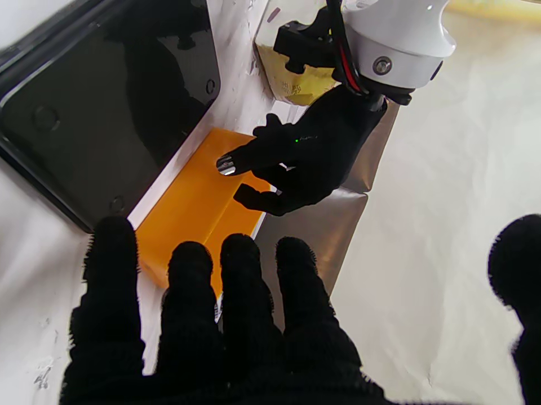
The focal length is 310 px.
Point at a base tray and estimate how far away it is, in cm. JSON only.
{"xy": [103, 112], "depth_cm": 15.9}
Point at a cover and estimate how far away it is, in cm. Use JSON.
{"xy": [194, 208], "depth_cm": 26.2}
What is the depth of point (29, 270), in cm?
17.1
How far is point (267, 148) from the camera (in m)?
0.239
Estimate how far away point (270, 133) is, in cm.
24.5
